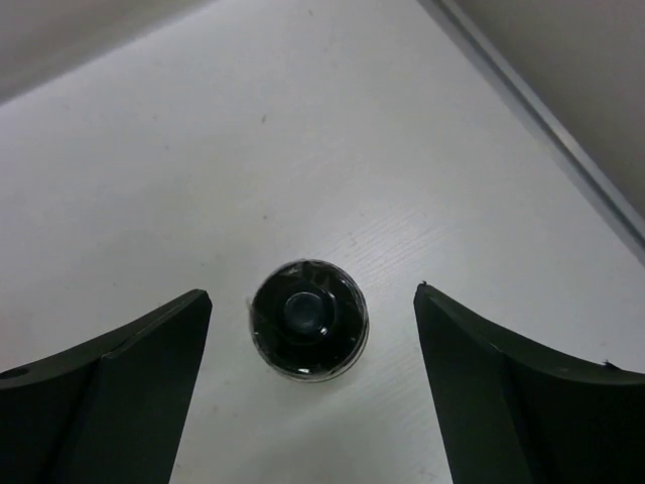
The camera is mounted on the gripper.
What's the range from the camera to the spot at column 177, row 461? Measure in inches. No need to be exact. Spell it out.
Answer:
eleven inches
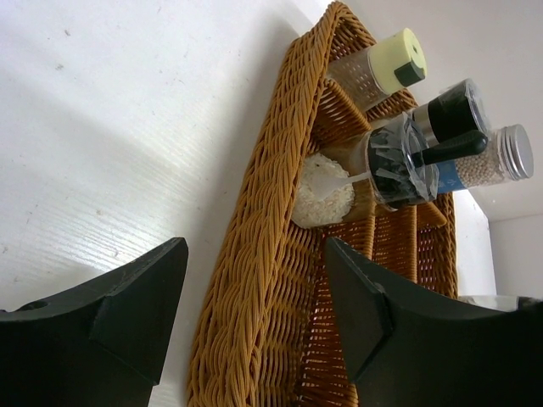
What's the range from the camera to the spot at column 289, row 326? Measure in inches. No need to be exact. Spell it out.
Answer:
ten inches
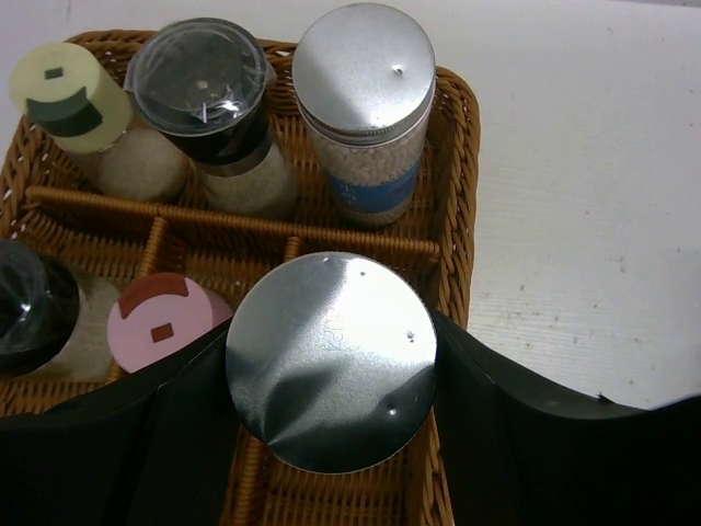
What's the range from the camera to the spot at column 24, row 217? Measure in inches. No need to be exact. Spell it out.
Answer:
eleven inches
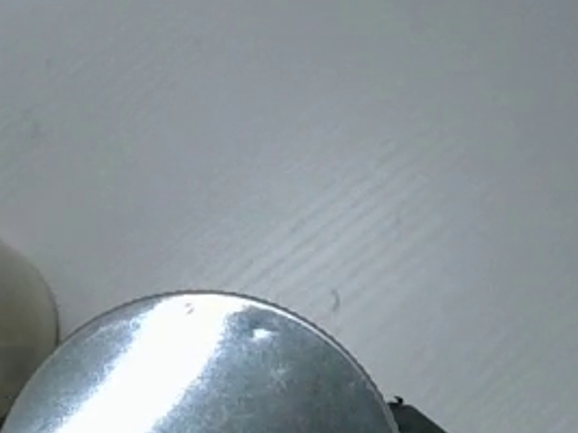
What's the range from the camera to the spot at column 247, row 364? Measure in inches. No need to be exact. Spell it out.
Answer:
four inches
